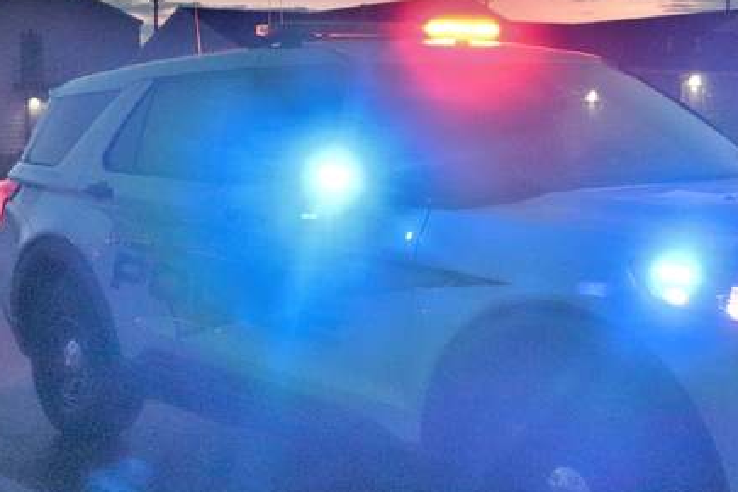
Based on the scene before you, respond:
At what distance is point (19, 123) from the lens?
65.1 m

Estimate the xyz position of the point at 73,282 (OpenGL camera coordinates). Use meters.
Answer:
(-1.44, -0.18, -7.11)

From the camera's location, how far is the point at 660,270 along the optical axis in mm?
4313

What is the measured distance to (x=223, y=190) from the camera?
599cm

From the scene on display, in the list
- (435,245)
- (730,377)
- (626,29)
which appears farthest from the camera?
(626,29)

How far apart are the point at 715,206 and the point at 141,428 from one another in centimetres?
399

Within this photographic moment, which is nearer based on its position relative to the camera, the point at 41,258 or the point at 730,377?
the point at 730,377

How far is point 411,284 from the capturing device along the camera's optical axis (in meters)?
5.03

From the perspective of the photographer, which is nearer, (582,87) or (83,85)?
(582,87)

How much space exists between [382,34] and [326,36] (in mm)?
230

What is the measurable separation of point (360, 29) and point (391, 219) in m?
1.37

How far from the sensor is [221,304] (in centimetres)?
595

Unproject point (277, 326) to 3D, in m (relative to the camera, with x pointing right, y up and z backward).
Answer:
(-0.35, -0.31, -5.63)

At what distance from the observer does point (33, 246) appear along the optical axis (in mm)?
7390

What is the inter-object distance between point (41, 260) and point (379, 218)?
9.06ft

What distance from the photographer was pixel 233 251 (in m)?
5.85

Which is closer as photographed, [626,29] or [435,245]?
[435,245]

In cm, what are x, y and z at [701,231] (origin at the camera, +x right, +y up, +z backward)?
(96, 4, -440)

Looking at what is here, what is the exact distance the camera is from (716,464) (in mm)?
4109

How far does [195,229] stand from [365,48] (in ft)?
3.36

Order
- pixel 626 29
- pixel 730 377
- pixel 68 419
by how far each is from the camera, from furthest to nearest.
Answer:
pixel 626 29 → pixel 68 419 → pixel 730 377

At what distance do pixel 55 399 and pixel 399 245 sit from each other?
2.98 m

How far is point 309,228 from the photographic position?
5428mm
